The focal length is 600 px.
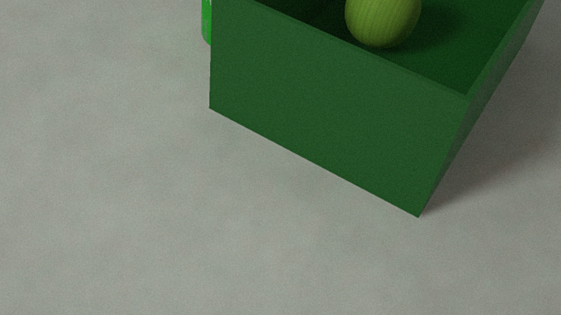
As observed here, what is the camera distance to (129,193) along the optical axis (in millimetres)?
453

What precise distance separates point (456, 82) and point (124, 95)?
0.311m

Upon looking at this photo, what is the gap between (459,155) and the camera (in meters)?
0.518

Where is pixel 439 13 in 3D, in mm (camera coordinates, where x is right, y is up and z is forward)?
(175, 158, 664)

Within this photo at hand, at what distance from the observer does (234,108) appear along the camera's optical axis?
50.7 cm

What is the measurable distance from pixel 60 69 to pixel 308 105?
0.772ft

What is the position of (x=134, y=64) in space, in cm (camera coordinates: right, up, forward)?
(-13.4, 8.5, 55.5)

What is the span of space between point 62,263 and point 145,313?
0.069 m

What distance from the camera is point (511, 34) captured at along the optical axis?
1.434ft

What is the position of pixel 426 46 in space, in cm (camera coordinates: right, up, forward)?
(14.9, 11.4, 61.9)

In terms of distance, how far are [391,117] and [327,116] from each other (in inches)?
2.10

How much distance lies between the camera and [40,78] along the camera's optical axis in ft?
1.735

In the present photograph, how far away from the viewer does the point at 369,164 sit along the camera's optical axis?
0.460m

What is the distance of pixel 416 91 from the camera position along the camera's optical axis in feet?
1.300

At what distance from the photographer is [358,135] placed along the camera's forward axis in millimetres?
449

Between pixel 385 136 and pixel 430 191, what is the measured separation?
0.181 feet

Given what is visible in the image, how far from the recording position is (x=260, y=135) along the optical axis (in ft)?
1.672
